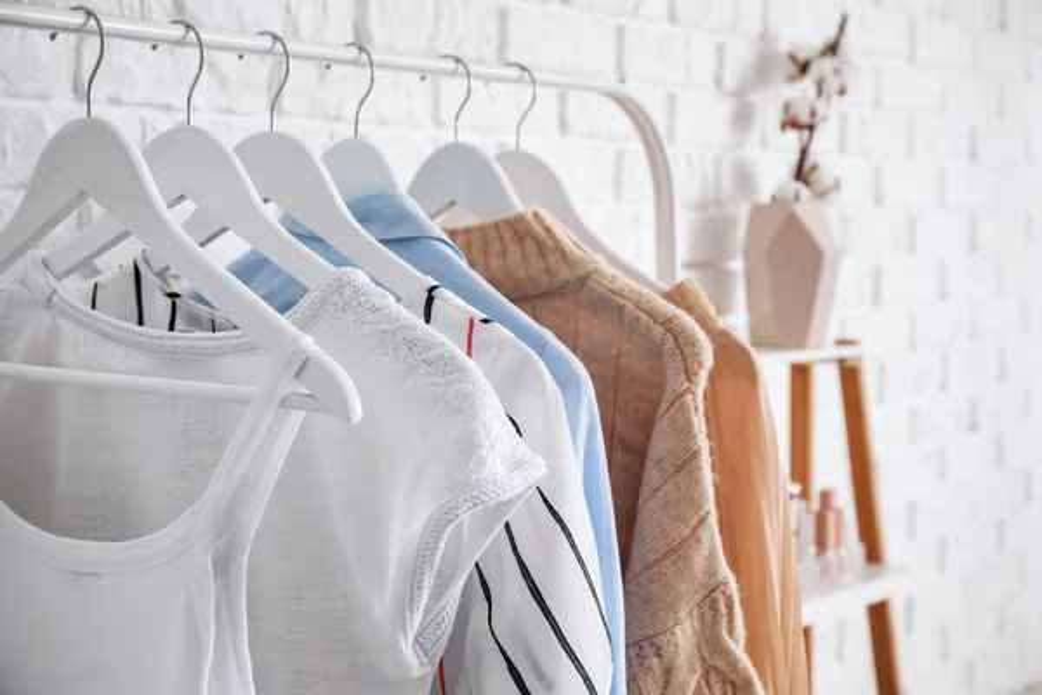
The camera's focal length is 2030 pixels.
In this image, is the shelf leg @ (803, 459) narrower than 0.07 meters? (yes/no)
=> yes
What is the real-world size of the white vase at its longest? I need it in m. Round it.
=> 0.2 meters
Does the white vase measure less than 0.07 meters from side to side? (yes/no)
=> no
